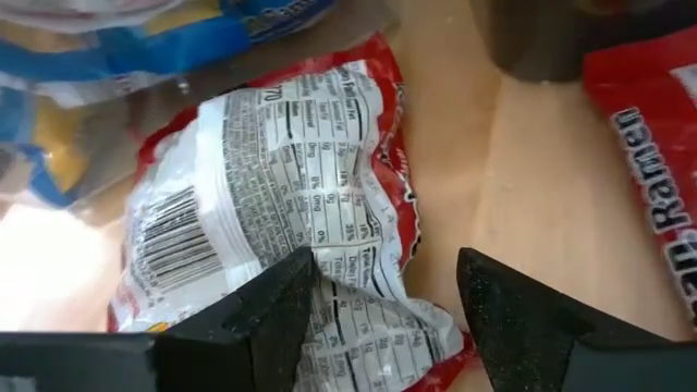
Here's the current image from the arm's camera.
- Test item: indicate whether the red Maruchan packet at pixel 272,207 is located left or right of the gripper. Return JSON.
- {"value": "left"}
